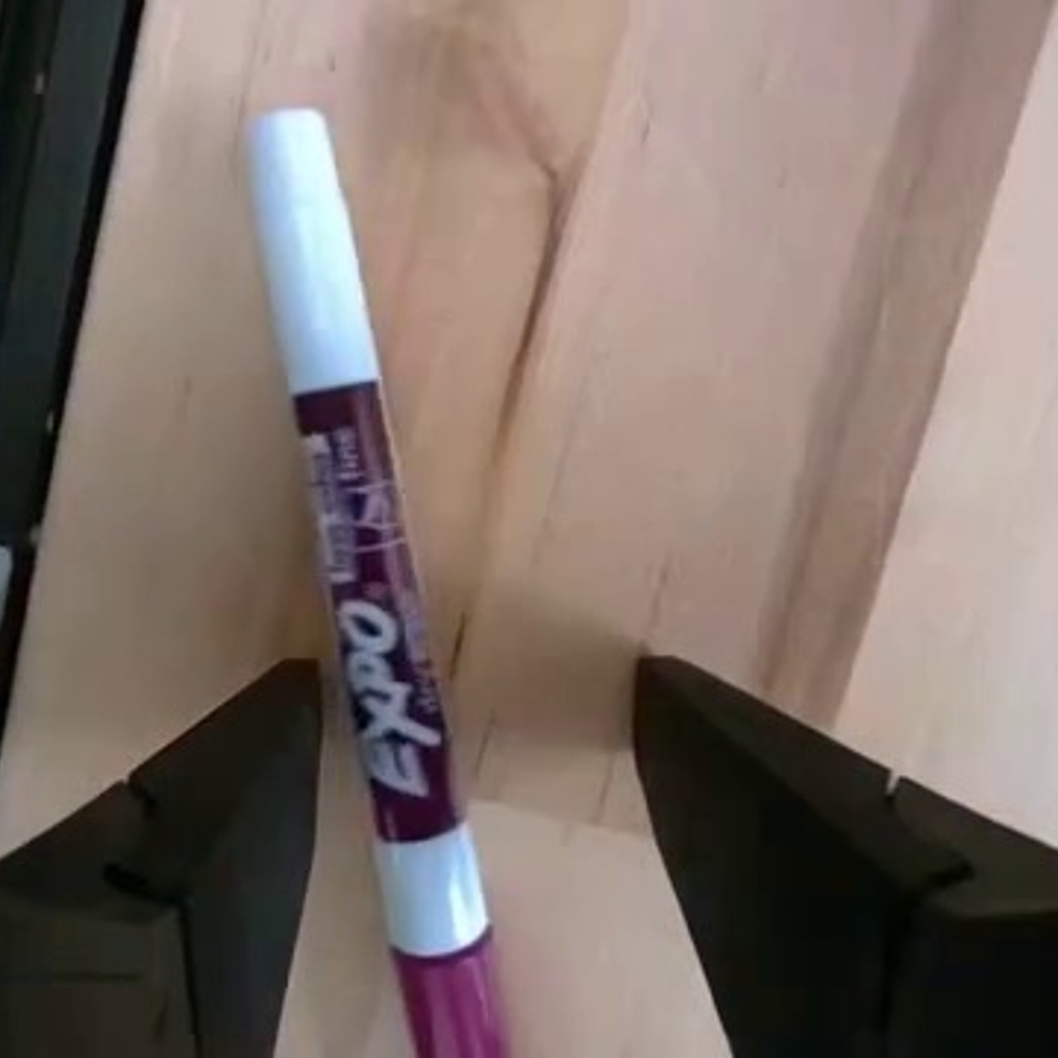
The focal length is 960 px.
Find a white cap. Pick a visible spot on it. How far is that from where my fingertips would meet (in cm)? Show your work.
Where the fingertips would meet: at (492, 690), depth ~ 10.9 cm
White cap: at (312, 260), depth ~ 9.0 cm
Forward = object depth - fingertip depth = 9.0 - 10.9 = -1.9 cm
Right of the fingertips ~ -1.9 cm
Down from the fingertips ~ -4.4 cm
Distance = sqrt(forward**2 + right**2 + down**2) = sqrt((-1.9)**2 + (-1.9)**2 + (-4.4)**2) = 5.2 cm
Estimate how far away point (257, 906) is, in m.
0.076
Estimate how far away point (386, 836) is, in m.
0.094
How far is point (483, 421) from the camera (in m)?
0.096
